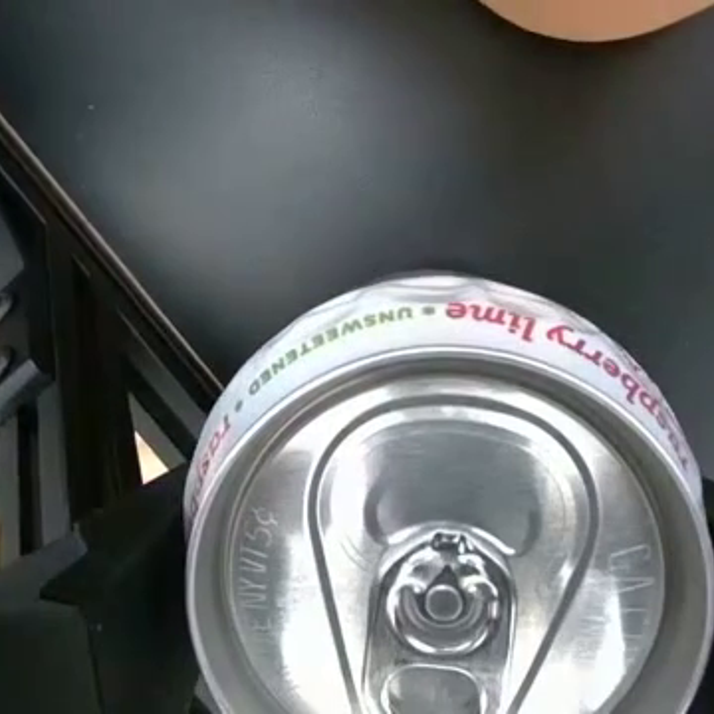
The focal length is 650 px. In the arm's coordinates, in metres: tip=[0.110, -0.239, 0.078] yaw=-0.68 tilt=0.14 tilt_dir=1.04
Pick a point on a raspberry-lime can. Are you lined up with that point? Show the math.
Raspberry-lime can: at (447, 526)
Spot straight below the gripper: (422, 475)
Offset right in the picture ≈ 0.001 m
Offset up in the picture ≈ 0.007 m, ignoring height (the point only appears below the landing spot because of the viewpoint)
Picture right, in the arm's axes = (cos(yaw), sin(yaw)) = (cos(-0.68), sin(-0.68)) = (0.778, -0.629)
Picture up, in the arm's axes = (-sin(yaw), cos(yaw)) = (0.629, 0.778)
Move = offset right * picture right + offset up * picture up = 0.001 * (0.778, -0.629) + 0.007 * (0.629, 0.778) = (0.005, 0.005) m
Target = tip + move = (0.110, -0.239) + (0.005, 0.005) = (0.115, -0.234) m
Distance to move = sqrt(0.005^2 + 0.005^2) = 0.007 m
Lined up (within 0.02 m)? 0.007 < 0.02, so yes
